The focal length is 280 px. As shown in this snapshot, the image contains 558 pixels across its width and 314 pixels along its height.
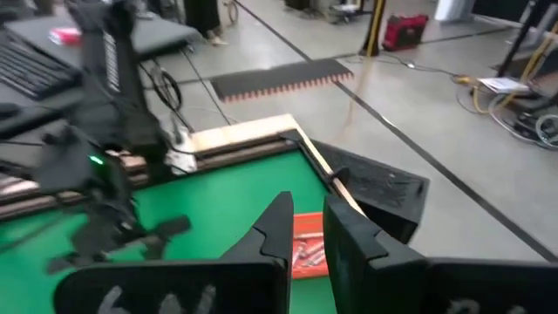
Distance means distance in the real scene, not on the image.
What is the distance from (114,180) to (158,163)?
0.288 metres

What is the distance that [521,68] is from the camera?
2.789m

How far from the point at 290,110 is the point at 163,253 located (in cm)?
212.8

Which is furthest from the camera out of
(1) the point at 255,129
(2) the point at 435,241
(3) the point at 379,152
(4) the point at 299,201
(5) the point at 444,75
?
(5) the point at 444,75

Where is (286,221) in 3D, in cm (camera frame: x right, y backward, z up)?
(0.1, -7.9, -1.7)

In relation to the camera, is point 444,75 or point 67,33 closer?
point 67,33

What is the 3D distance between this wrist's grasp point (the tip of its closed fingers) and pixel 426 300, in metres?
0.068

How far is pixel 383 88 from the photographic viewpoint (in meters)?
2.793

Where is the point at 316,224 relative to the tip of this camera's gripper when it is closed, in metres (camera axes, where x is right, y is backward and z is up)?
(0.057, -0.453, -0.113)

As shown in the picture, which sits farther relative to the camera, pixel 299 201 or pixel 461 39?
pixel 461 39

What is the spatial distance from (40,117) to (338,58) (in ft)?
9.869

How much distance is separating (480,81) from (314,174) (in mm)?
2717

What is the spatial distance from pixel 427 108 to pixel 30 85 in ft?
8.791

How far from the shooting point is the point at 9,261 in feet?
1.721

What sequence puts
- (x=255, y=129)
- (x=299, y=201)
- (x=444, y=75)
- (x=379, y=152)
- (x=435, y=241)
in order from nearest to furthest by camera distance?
(x=299, y=201)
(x=255, y=129)
(x=435, y=241)
(x=379, y=152)
(x=444, y=75)

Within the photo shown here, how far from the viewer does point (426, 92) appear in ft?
8.951

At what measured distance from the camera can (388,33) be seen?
10.955ft

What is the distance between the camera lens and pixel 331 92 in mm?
2724

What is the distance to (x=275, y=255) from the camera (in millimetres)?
61

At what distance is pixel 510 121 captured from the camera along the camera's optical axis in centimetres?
235.5

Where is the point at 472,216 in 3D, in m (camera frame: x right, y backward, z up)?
(1.119, -1.642, -0.341)

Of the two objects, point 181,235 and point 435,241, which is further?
point 435,241

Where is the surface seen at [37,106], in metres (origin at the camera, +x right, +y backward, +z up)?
(-0.696, -0.791, 0.147)

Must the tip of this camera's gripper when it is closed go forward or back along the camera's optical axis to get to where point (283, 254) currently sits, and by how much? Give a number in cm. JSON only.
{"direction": "back", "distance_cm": 4.7}

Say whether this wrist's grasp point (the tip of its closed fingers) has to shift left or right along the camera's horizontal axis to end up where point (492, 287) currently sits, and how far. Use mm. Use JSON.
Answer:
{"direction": "right", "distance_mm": 17}

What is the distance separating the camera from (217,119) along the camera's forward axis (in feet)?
7.553

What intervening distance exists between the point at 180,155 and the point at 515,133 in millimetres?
2622
